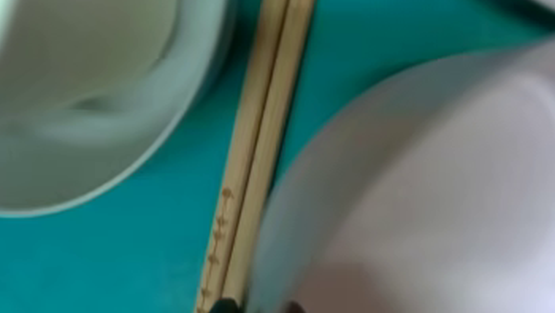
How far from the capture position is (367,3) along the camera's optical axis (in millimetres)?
145

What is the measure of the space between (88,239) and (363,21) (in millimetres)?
116

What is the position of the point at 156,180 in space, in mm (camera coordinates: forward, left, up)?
(167, 40, -8)

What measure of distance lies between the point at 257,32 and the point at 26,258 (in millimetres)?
117

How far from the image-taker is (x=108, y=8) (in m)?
0.098

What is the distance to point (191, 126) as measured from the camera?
162 mm

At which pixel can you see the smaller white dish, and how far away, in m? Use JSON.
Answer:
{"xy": [514, 221], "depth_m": 0.117}

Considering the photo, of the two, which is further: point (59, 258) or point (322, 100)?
point (59, 258)

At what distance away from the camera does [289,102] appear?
0.152 metres

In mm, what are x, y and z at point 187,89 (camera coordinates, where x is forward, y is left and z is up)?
(153, 27, 20)

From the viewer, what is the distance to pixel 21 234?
0.181 m

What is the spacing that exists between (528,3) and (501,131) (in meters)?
0.047

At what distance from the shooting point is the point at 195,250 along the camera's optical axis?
16.8 centimetres

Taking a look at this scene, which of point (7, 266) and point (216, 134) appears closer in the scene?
point (216, 134)

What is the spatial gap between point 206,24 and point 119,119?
4.2 centimetres

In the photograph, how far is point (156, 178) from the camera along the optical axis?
0.167 metres

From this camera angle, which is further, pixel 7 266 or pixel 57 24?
pixel 7 266

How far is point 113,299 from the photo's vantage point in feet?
0.581
